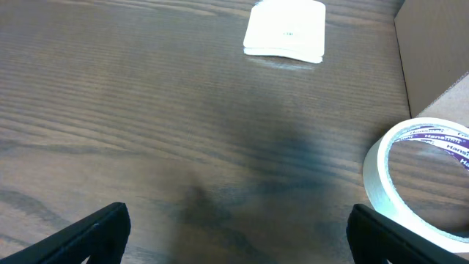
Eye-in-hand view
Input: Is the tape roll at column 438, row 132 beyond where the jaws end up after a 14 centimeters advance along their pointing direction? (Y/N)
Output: N
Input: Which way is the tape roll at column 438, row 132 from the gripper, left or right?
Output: right
